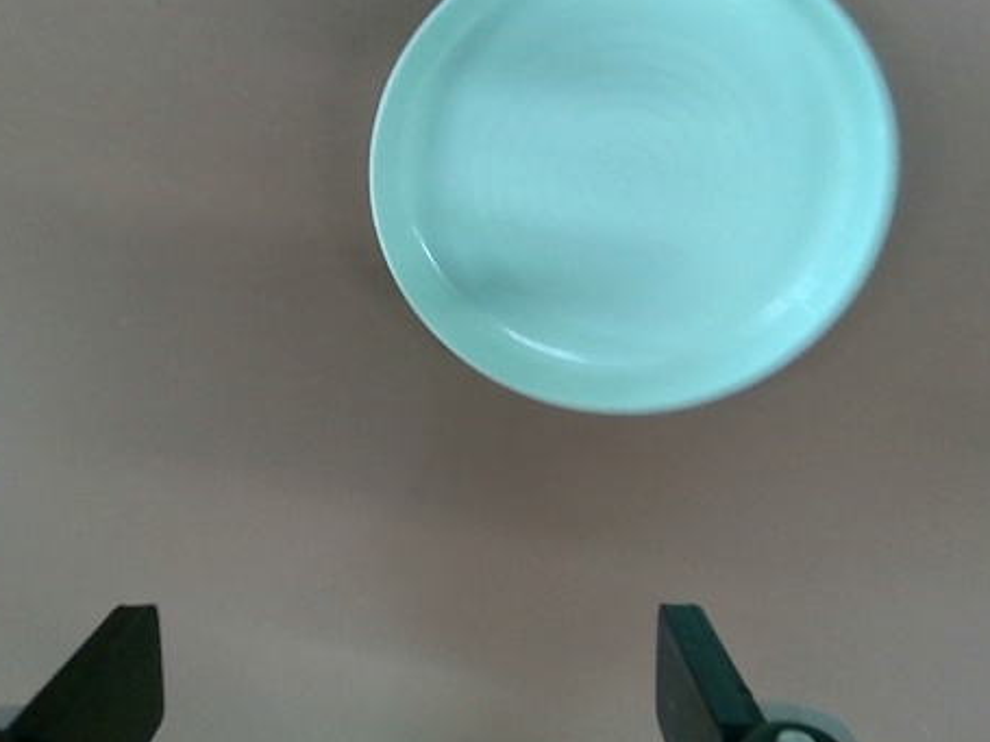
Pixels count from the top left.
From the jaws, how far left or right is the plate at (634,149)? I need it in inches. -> 2.9 inches to the right.
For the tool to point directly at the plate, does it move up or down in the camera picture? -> Up.
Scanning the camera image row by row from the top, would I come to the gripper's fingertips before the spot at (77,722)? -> Yes.
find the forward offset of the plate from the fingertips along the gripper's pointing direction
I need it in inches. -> 6.2 inches.
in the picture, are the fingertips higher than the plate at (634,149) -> No.
